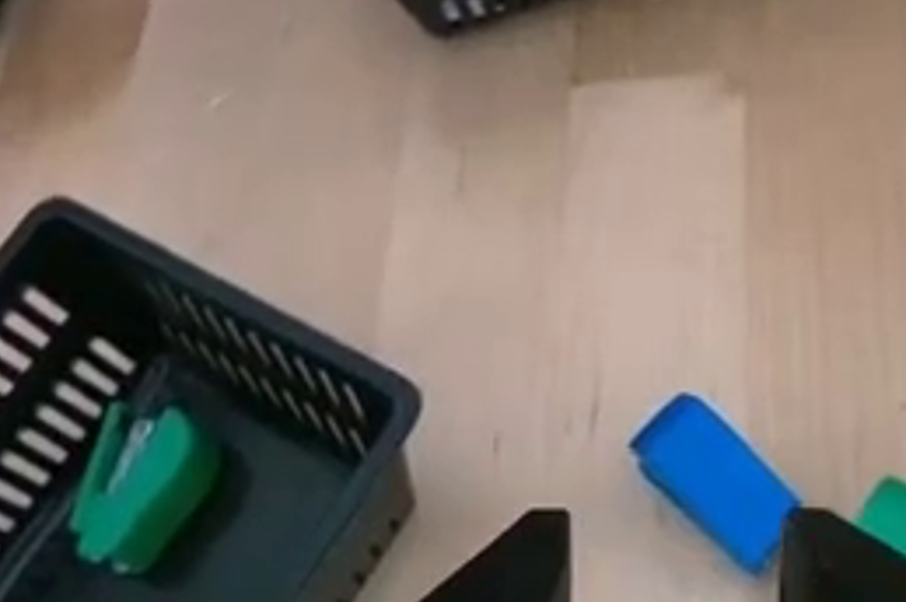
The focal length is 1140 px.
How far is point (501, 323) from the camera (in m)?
0.29
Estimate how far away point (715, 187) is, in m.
0.29
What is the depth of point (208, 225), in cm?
32.0
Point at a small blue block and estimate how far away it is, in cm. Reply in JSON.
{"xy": [708, 470], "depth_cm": 24.1}
